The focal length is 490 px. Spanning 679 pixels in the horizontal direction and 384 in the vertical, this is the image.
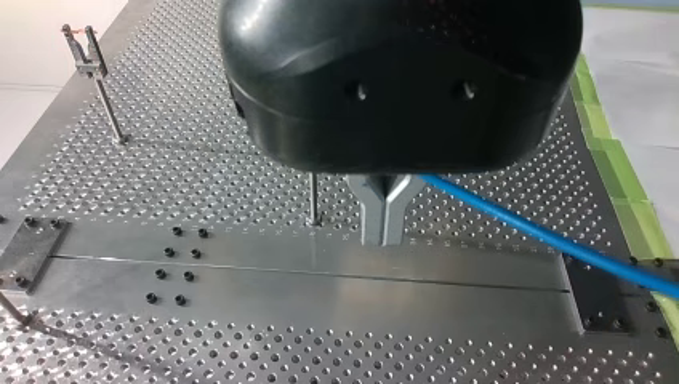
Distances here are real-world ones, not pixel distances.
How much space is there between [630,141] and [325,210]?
0.466m

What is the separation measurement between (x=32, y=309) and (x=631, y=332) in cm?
61.7

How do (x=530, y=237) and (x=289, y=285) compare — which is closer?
(x=289, y=285)

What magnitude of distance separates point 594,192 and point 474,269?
0.217 metres

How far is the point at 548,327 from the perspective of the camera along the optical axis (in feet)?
1.654

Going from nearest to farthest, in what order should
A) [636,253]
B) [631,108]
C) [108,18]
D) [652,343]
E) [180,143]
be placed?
1. [652,343]
2. [636,253]
3. [180,143]
4. [631,108]
5. [108,18]

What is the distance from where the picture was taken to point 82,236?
56.5 centimetres

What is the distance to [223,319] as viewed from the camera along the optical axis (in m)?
0.500

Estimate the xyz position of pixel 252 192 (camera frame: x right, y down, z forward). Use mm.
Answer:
(-118, -18, 620)

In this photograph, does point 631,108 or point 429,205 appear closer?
point 429,205

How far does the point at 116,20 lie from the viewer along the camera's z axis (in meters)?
0.888

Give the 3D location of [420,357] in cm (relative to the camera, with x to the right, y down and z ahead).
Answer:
(7.4, 14.8, 47.8)

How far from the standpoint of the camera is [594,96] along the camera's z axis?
2.560 feet

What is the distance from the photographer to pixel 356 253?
1.839 ft

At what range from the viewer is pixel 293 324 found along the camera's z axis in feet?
1.638

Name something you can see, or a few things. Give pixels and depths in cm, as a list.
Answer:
- small forked clips (87, 66): 57.9 cm

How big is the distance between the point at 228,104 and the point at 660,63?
75.4 centimetres

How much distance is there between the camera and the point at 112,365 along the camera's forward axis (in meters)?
0.464
